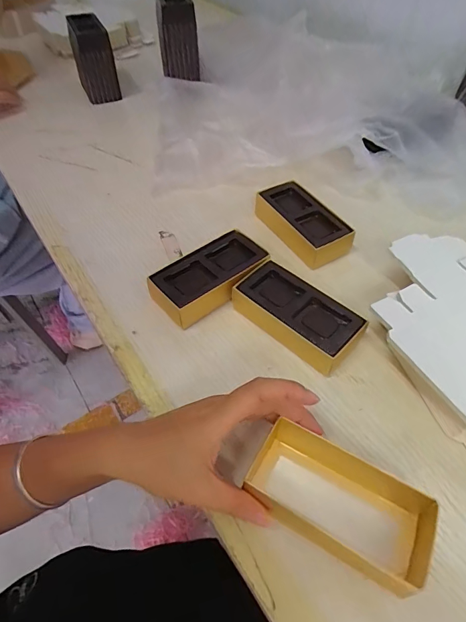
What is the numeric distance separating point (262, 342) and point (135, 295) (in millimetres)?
148

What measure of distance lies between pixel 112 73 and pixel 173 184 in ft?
1.396

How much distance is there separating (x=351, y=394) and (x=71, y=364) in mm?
1055

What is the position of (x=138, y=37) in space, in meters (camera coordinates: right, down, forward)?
(-0.197, -0.568, 0.804)

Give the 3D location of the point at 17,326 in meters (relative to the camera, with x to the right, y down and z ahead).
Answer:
(-0.707, 0.049, 1.265)

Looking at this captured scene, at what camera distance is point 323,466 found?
290mm

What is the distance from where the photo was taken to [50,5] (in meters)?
0.865

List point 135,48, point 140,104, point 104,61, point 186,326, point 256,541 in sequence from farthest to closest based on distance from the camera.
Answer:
point 135,48 → point 104,61 → point 140,104 → point 186,326 → point 256,541

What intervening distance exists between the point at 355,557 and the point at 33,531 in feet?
2.900

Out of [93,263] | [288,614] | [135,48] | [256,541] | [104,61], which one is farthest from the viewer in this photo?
[135,48]

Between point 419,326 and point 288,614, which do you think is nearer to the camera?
point 288,614

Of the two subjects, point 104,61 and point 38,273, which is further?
point 38,273

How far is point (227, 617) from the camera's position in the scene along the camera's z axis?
1.167 ft

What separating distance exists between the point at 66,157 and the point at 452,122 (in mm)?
549

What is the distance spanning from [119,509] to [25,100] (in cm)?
90.1

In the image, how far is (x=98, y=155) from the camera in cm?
59.2

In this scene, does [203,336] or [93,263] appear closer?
[203,336]

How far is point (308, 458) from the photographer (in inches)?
11.60

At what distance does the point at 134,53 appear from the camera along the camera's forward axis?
0.837 metres

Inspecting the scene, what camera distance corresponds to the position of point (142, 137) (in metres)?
0.552

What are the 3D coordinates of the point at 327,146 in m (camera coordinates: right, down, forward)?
(0.117, -0.202, 0.476)

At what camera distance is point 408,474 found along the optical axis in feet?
0.941

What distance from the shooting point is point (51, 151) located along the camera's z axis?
0.586 metres
